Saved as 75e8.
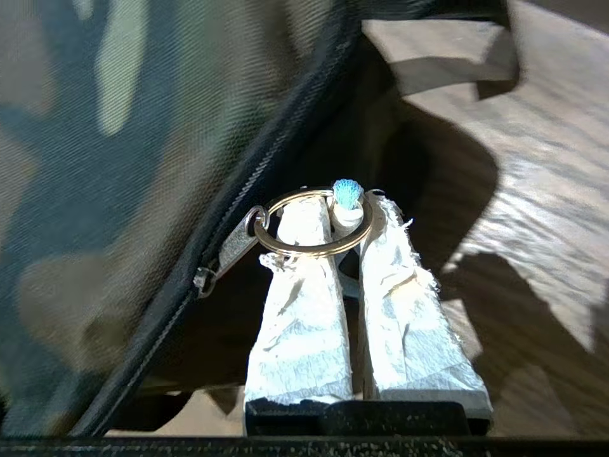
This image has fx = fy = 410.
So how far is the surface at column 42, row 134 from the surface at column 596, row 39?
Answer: 11 inches
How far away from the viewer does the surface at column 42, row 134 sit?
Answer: 7 inches
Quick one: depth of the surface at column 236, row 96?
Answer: 5 inches
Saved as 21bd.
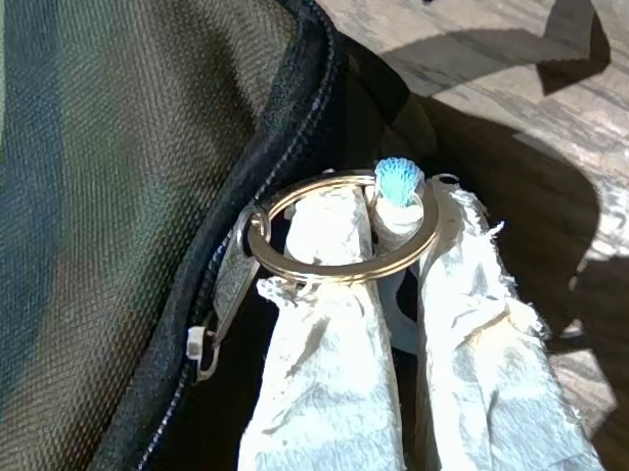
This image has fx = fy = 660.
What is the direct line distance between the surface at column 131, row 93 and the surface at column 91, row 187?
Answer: 1 inch
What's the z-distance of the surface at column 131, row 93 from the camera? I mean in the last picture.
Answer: 6 inches
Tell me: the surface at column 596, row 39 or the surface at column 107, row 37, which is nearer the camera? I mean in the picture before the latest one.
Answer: the surface at column 107, row 37
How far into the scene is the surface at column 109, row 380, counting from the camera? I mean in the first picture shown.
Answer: 6 inches
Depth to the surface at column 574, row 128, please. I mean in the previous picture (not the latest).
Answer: 9 inches
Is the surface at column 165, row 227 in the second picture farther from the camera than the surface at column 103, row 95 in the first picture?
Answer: no
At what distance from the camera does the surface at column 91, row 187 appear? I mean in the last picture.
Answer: 6 inches
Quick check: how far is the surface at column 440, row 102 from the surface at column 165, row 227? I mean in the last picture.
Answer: 7 inches
